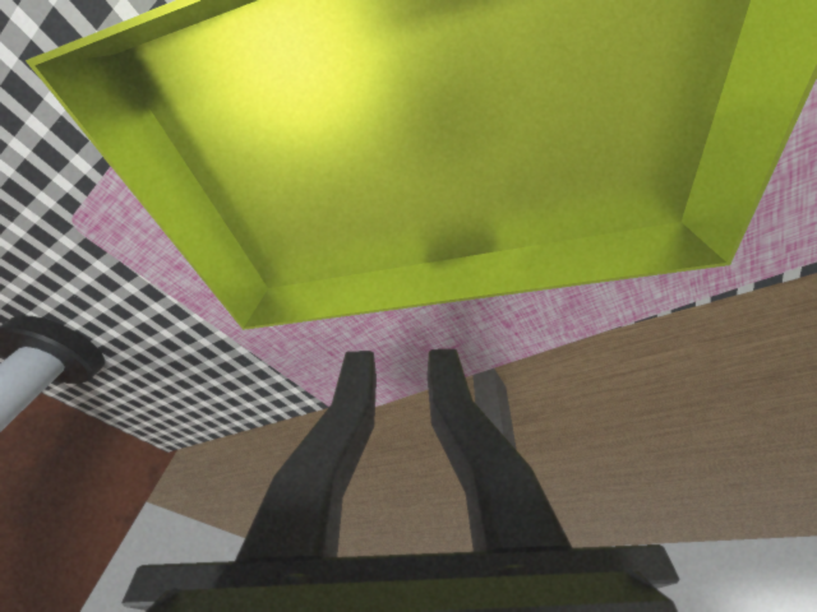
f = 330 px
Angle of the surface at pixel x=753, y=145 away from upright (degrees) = 0
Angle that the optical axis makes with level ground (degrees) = 48
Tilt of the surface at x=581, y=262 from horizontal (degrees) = 90
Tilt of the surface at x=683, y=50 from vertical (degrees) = 90
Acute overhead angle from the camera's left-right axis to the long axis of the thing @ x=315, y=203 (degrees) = 14
